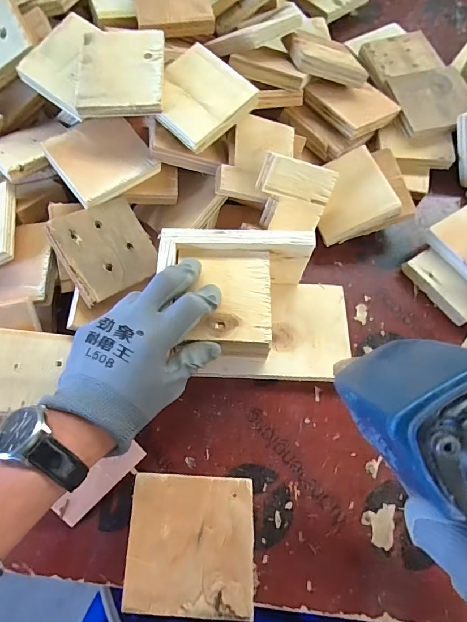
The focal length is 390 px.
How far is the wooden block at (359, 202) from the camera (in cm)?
44.5
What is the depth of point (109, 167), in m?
0.400
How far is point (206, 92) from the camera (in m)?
0.396
